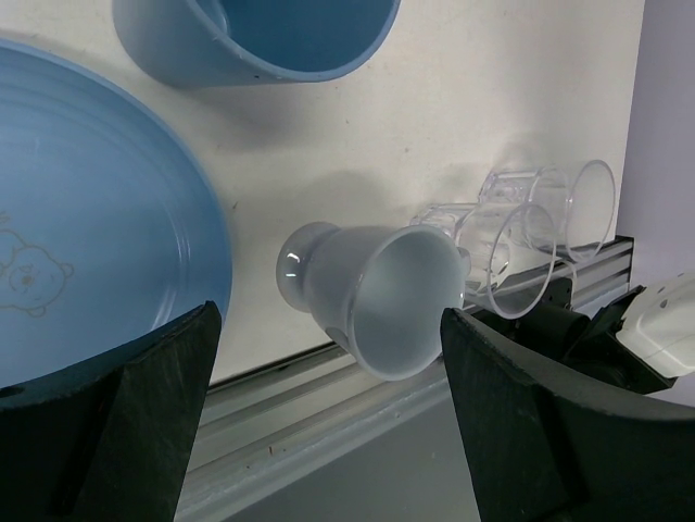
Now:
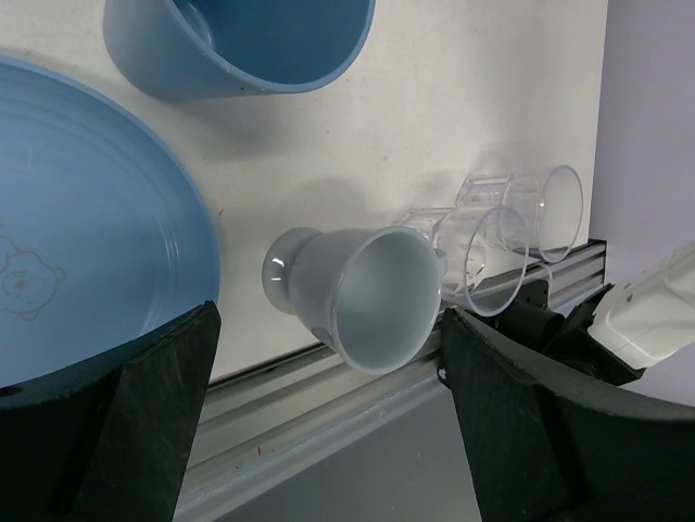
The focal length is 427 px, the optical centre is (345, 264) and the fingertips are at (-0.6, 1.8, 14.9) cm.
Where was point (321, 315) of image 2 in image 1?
[337, 316]
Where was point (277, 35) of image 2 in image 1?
[296, 19]
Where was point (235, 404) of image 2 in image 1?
[246, 402]
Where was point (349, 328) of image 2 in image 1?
[366, 330]
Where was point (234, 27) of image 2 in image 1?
[251, 13]
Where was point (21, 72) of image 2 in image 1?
[24, 57]
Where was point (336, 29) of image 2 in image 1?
[360, 13]
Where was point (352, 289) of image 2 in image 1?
[370, 290]
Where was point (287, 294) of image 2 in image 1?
[301, 291]
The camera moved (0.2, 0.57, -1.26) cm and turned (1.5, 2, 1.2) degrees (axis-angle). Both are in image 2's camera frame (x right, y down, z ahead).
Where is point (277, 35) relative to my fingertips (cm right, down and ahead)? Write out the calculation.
In image 1: (296, 19)
Lens distortion: small
Without the rotation = (296, 19) rotated by (-1.5, -2, -1.2) degrees = (277, 34)
Shift in y = 34 - 35 = -1 px, too small to triangulate
Depth: about 20.2 cm
Right of the camera = (x - centre x) * depth / focal length = (277 - 345) * 20.2 / 427 = -3.2 cm
Down from the camera = (y - centre y) * depth / focal length = (35 - 264) * 20.2 / 427 = -10.8 cm
Offset = (right, down, depth) - fingertips = (-3.2, -10.8, 20.2) - (-0.6, 1.8, 14.9) = (-2.6, -12.6, 5.3) cm
Between the fingers? no
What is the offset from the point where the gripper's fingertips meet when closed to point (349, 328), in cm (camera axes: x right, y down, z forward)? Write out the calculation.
In image 1: (366, 330)
Lens distortion: small
Without the rotation = (366, 330) rotated by (-1.5, -2, -1.2) degrees = (353, 341)
Shift in y = 341 - 328 = 13 px
Pixels from centre = 341 - 264 = 77 px
Depth = (focal length * move down - pixels from centre * move ahead) / shift = (427 * 0.57 - 77 * (-1.26)) / 13 = (243.39 - (-97.02)) / 13 = 340.41 / 13 = 26.2 cm
Right of the camera = (x - centre x) * depth / focal length = (349 - 345) * 26.2 / 427 = 0.2 cm
Down from the camera = (y - centre y) * depth / focal length = (328 - 264) * 26.2 / 427 = 3.9 cm
Offset = (right, down, depth) - fingertips = (0.2, 3.9, 26.2) - (-0.6, 1.8, 14.9) = (0.8, 2.1, 11.3) cm
Between the fingers? no
